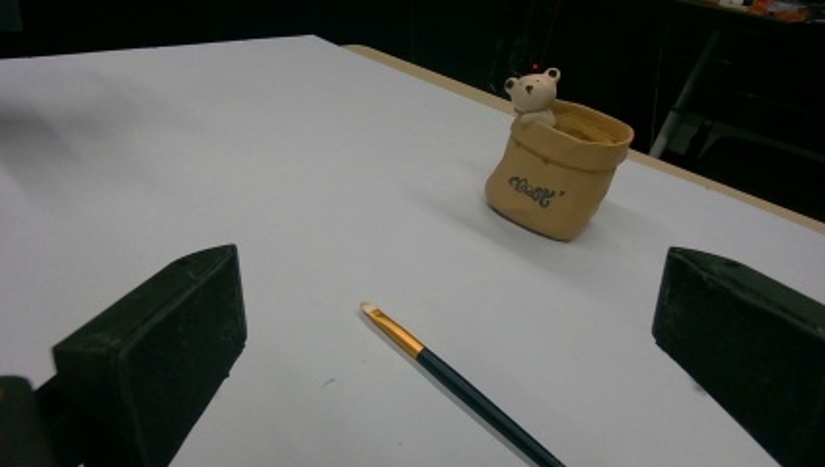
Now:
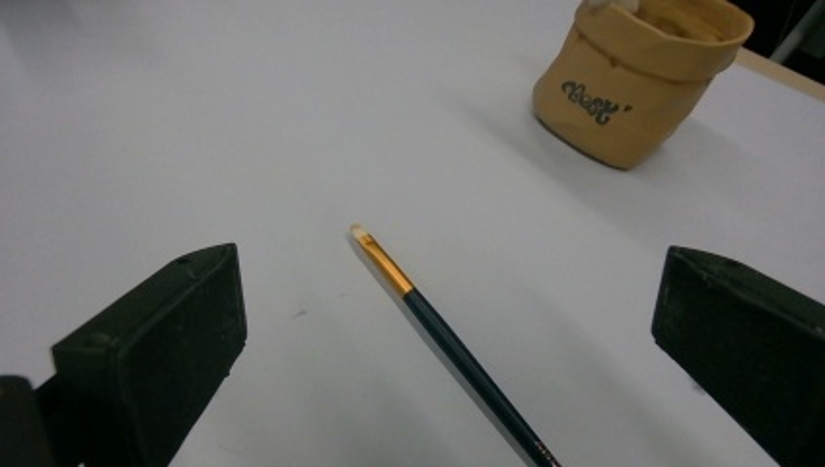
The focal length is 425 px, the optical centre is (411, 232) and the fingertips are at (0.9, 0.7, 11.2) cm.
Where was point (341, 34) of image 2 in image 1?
[316, 152]
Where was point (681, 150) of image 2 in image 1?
[605, 224]
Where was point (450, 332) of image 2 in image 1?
[463, 380]
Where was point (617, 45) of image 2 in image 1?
[546, 148]
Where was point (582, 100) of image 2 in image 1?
[526, 190]
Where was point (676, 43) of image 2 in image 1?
[586, 145]
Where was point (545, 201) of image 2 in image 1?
[512, 270]
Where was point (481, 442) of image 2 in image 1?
out of view
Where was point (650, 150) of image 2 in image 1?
[583, 224]
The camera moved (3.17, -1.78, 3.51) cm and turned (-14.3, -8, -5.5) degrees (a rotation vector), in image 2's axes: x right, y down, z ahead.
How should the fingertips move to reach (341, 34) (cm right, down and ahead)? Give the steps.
Same point in image 1: (316, 152)
Lens distortion: small
With the camera's turn undone = (316, 152) rotated by (14.3, 8, 5.5) degrees = (386, 30)
Parallax in x = 386 - 341 = 45 px
Pixels from centre = 386 - 411 = -25 px
Depth = (focal length · move right - pixels from centre · move ahead) / parallax = (425 · 3.17 - (-25) · 3.51) / 45 = (1347.25 - (-87.75)) / 45 = 1435 / 45 = 31.9 cm
Right of the camera ≈ -5.3 cm
Down from the camera ≈ -15.1 cm
From the fingertips = (right, down, depth) - fingertips = (-5.3, -15.1, 31.9) - (0.9, 0.7, 11.2) = (-6.2, -15.8, 20.7) cm
Between the fingers? no
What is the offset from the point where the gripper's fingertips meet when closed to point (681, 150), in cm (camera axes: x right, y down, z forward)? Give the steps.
Same point in image 1: (605, 224)
Lens distortion: small
With the camera's turn undone = (605, 224) rotated by (14.3, 8, 5.5) degrees = (696, 134)
Parallax in y = 134 - 150 = -16 px
Pixels from centre = 134 - 232 = -98 px
Depth = (focal length · move down - pixels from centre · move ahead) / parallax = (425 · (-1.78) - (-98) · 3.51) / (-16) = (-756.5 - (-343.98)) / (-16) = -412.52 / (-16) = 25.8 cm
Right of the camera ≈ 16.6 cm
Down from the camera ≈ -5.0 cm
From the fingertips = (right, down, depth) - fingertips = (16.6, -5.0, 25.8) - (0.9, 0.7, 11.2) = (15.7, -5.7, 14.6) cm
Between the fingers? no
